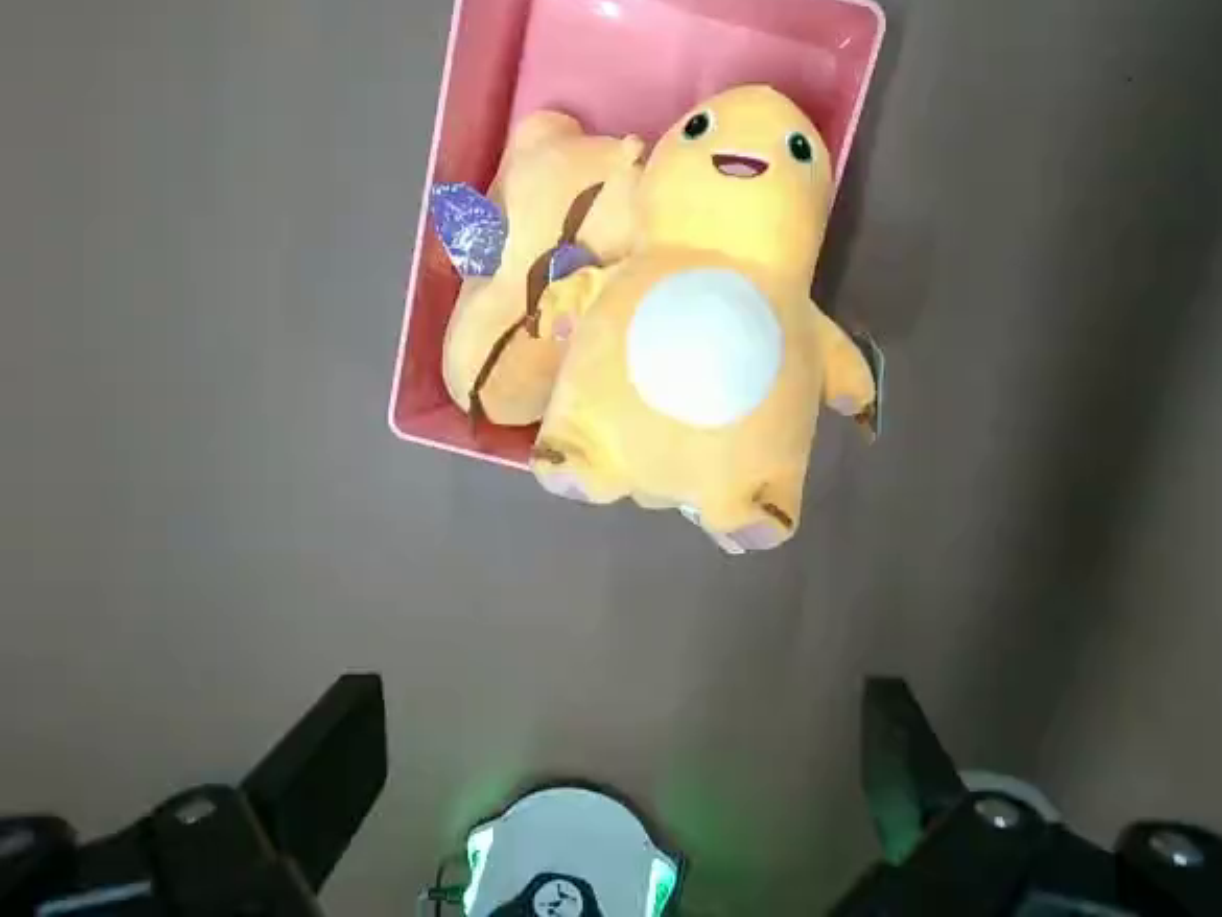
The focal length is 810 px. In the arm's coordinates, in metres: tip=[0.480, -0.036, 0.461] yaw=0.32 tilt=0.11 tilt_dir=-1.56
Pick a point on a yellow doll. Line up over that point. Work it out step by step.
Yellow doll: pixel (702, 364)
Spot straight below the gripper: (680, 415)
Gap right in the picture ≈ 0.010 m
Gap up in the picture ≈ 0.024 m
Picture right, in the arm's axes = (cos(yaw), sin(yaw)) = (cos(0.32), sin(0.32)) = (0.949, 0.315)
Picture up, in the arm's axes = (-sin(yaw), cos(yaw)) = (-0.315, 0.949)
Move = gap right · picture right + gap up · picture up = 0.010 · (0.949, 0.315) + 0.024 · (-0.315, 0.949) = (0.002, 0.026) m
Goal = tip + move = (0.480, -0.036) + (0.002, 0.026) = (0.482, -0.010) m
Distance to move = √(0.002² + 0.026²) = 0.026 m
Already lined up (within 0.02 m)? 0.026 ≥ 0.02, so no
